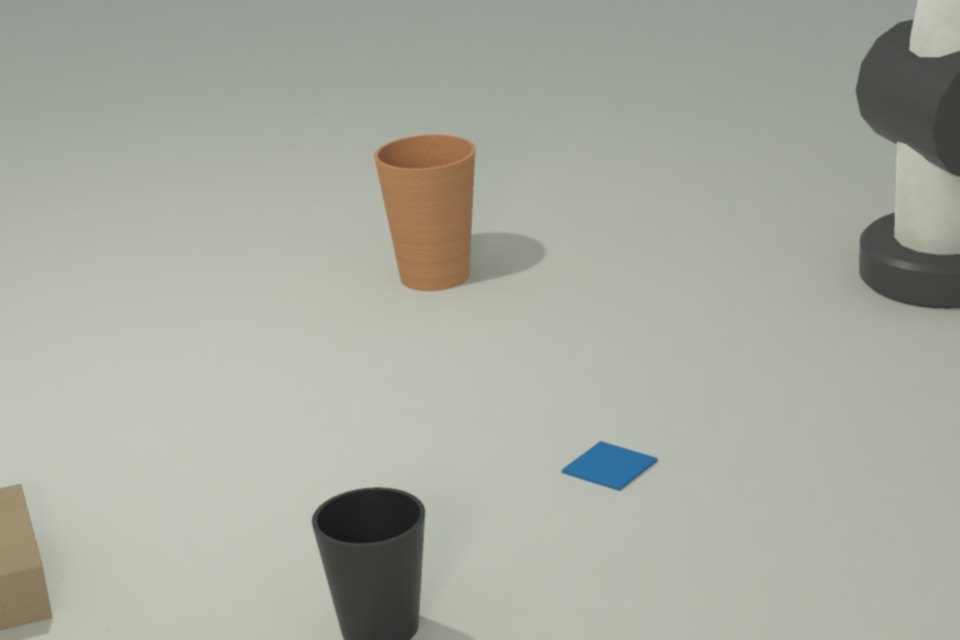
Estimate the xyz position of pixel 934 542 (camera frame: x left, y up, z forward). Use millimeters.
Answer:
(-277, -135, 1176)

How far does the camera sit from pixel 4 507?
47.76 inches

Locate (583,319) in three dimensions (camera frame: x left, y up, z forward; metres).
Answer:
(-0.080, 0.000, 1.498)

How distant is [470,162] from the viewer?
1530 millimetres

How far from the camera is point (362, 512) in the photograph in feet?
3.706

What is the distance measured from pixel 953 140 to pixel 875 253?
0.120 m

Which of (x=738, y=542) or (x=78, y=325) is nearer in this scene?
(x=738, y=542)

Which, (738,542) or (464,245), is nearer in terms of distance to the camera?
(738,542)

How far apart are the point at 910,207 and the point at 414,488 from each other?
0.468 m

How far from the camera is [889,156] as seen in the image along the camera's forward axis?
5.816ft

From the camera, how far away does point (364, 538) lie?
1.134 m

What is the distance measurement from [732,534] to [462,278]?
1.452 ft

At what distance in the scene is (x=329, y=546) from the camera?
3.543 ft

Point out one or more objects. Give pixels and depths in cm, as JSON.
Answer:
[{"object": "cup", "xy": [375, 570], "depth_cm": 108.0}]

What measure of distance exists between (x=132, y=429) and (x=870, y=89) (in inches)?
24.03

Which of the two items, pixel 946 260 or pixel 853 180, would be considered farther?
pixel 853 180

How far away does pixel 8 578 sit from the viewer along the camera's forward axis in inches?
45.00

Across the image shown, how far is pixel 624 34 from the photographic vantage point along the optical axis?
2172 millimetres
